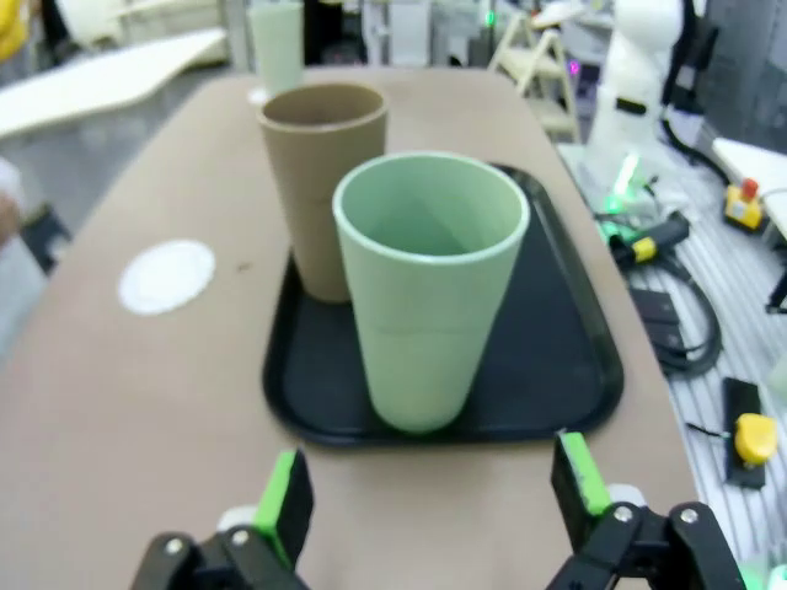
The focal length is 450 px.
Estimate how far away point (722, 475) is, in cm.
38.6
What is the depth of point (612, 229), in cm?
67.4
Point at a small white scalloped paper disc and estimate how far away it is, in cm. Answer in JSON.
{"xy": [170, 273], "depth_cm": 38.9}
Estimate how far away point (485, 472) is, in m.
0.27
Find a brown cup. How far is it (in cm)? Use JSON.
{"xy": [324, 129], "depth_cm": 24.8}
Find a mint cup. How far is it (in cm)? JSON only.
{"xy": [433, 221], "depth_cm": 24.5}
